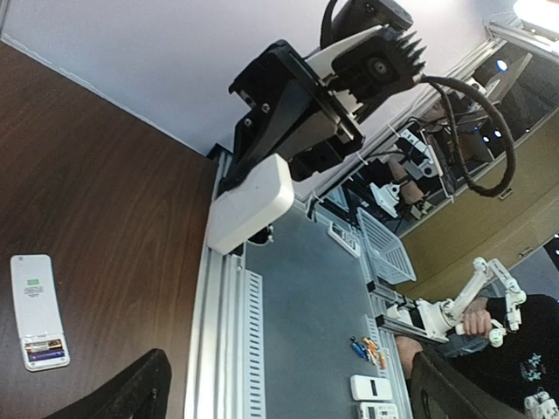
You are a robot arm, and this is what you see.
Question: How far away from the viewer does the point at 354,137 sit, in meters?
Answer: 0.210 m

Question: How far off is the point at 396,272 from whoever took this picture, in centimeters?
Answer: 107.2 cm

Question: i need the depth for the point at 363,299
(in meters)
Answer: 0.761 m

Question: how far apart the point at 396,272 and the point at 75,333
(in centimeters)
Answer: 105.0 cm

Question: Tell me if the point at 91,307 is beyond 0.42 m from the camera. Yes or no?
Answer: no

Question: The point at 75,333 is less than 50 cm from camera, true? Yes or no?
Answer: yes

